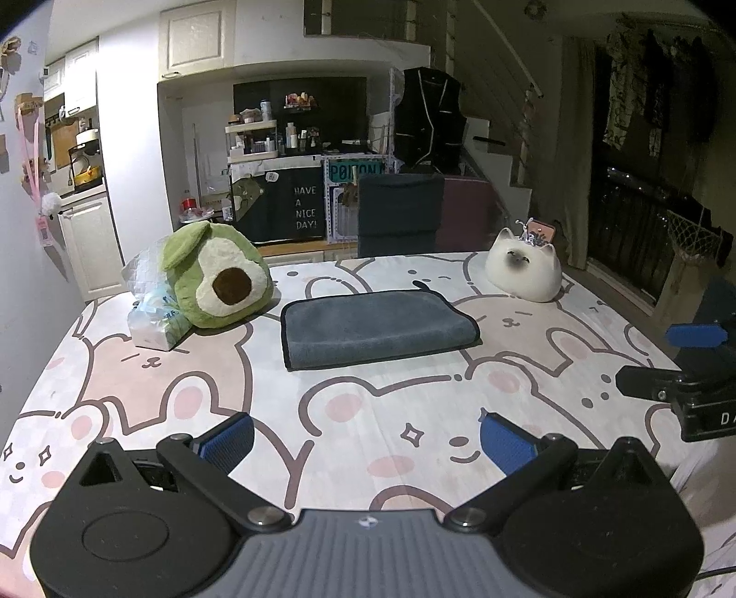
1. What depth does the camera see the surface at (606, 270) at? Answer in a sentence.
The depth is 250.3 cm.
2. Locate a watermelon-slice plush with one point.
I can't see the watermelon-slice plush here.
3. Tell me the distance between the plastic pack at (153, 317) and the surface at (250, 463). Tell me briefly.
Somewhere around 29.8 cm.
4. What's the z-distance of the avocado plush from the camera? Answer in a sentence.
Its depth is about 52.0 cm.
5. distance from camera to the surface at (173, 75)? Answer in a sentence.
It's about 131.9 cm away.
